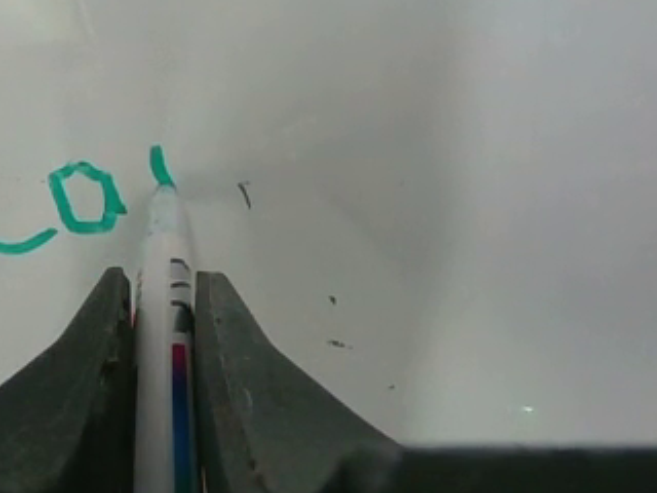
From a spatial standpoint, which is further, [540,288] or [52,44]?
[540,288]

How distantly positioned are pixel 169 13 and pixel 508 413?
0.14 meters

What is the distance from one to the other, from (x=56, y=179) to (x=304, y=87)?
6.0 cm

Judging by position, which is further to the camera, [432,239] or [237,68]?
[432,239]

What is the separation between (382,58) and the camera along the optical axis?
18.8cm

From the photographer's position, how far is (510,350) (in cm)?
23.5

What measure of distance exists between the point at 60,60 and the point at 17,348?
8.1cm

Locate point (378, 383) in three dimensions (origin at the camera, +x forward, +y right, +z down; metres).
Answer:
(0.237, 0.012, 0.035)

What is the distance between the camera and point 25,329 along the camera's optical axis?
218 mm

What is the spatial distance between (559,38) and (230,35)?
0.07m

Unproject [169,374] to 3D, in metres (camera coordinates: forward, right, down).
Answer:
(0.121, -0.022, 0.017)

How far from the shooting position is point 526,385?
242 millimetres

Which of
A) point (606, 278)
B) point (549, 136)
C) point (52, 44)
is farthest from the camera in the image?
point (606, 278)

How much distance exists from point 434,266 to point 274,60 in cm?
6.5

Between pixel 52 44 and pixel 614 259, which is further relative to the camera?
pixel 614 259

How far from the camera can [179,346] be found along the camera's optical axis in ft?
0.42

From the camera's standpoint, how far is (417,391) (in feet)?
0.79

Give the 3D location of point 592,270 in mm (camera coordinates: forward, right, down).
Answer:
(223, 60, 5)

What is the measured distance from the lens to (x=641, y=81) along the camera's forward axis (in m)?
0.20

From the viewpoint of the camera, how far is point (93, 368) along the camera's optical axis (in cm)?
9.8

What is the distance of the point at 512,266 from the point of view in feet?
0.72

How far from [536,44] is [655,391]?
10.5 centimetres

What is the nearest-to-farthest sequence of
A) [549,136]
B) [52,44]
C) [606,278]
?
1. [52,44]
2. [549,136]
3. [606,278]
